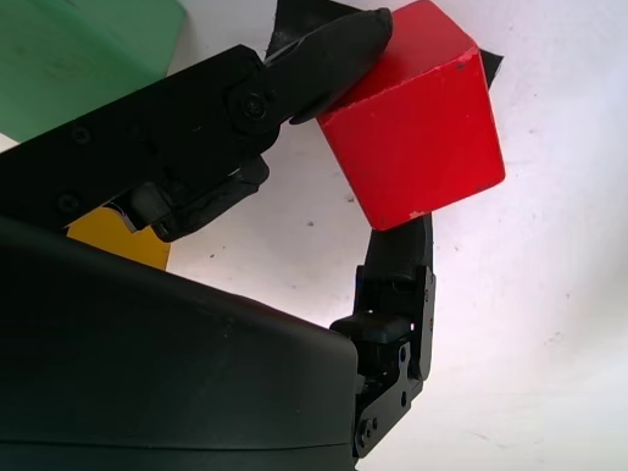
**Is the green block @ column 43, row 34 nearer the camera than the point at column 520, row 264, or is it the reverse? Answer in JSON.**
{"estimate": "green block @ column 43, row 34"}

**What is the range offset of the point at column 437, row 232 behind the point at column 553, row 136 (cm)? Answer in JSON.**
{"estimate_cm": 4.7}

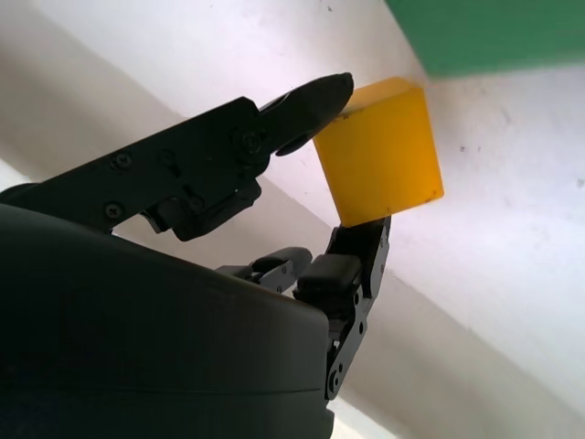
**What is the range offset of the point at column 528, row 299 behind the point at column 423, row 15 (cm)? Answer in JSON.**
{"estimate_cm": 26.2}

